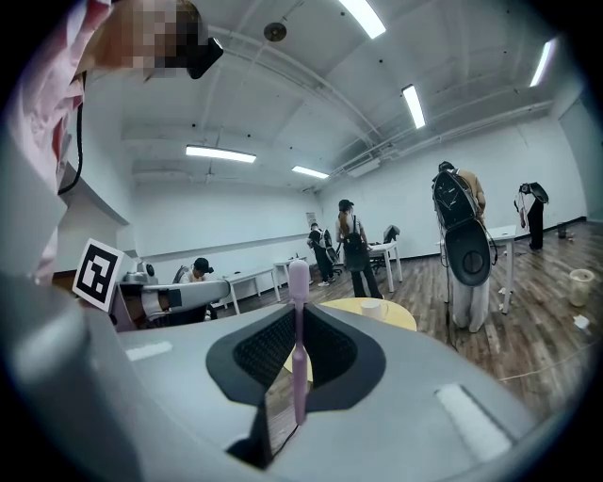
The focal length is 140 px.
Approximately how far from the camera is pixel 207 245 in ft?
9.39

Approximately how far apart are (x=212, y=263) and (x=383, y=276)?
377.6 centimetres

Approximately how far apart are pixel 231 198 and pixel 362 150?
376.3 centimetres

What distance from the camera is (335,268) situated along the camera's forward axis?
4491 millimetres

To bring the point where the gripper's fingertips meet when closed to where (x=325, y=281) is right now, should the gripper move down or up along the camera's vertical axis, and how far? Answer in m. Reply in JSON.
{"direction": "down", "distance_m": 0.960}

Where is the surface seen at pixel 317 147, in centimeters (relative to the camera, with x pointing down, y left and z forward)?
(-221.4, -34.2, 311.3)

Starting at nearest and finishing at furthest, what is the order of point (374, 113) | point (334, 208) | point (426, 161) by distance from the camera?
1. point (374, 113)
2. point (426, 161)
3. point (334, 208)

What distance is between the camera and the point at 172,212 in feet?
8.05

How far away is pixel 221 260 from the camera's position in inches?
118.81

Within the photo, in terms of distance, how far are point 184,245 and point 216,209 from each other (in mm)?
1099

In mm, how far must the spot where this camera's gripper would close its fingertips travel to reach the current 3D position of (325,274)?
3283

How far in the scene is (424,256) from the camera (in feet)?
9.75

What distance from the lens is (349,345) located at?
3.21 inches

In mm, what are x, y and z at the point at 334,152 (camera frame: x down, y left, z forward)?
(-2296, -833, 3451)

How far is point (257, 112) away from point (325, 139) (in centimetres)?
166.0

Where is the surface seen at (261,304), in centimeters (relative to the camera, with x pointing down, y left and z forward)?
(137.9, 86.3, 275.7)

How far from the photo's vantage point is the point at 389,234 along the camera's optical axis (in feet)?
10.06

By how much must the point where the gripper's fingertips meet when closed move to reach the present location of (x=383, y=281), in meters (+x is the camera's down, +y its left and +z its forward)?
(0.787, -1.568, 2.370)

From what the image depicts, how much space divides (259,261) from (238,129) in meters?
2.97

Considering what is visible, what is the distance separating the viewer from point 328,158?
367.2 cm

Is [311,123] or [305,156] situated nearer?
[311,123]

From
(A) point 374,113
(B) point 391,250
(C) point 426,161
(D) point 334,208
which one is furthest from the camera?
(D) point 334,208

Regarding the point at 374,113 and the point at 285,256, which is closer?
the point at 374,113

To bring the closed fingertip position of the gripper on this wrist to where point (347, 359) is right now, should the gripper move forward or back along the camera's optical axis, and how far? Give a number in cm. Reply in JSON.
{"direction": "back", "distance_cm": 2.7}

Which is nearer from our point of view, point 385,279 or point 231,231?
point 385,279

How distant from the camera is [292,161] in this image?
3.47 metres

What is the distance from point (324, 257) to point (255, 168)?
278.1cm
